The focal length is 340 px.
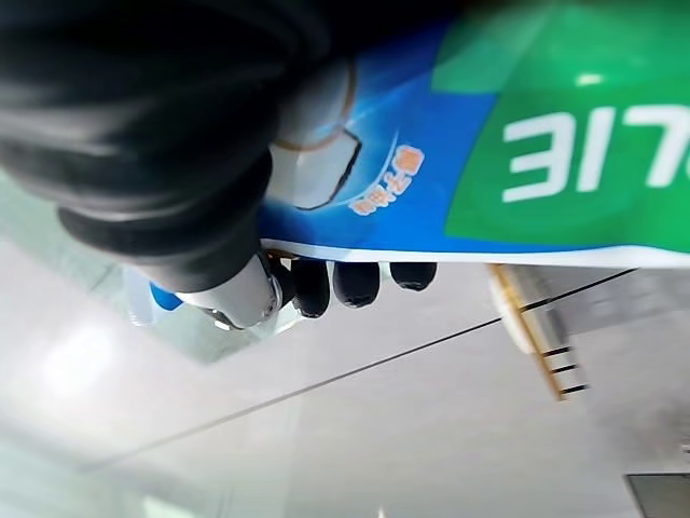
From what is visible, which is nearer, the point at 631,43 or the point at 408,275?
the point at 631,43

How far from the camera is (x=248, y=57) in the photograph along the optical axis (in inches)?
2.38

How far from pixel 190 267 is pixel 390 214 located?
0.056m

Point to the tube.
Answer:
[519, 161]

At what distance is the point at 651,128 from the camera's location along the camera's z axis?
0.067 m

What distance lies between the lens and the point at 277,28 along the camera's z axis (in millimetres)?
61

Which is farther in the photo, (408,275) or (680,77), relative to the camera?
(408,275)

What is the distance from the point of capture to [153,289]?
15.8 centimetres

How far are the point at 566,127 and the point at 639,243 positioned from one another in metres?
0.035

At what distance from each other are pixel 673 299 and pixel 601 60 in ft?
2.609

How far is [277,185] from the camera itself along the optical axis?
0.327 feet

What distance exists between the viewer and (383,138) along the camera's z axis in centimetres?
8.4

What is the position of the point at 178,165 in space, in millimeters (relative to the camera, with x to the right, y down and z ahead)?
(-26, -19, 61)

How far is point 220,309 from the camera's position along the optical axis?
105mm

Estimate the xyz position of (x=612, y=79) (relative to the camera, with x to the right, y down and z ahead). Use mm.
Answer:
(54, -37, 64)

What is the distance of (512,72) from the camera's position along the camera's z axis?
68 millimetres

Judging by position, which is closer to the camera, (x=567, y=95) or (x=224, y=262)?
(x=567, y=95)

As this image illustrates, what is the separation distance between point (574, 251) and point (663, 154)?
0.088 feet
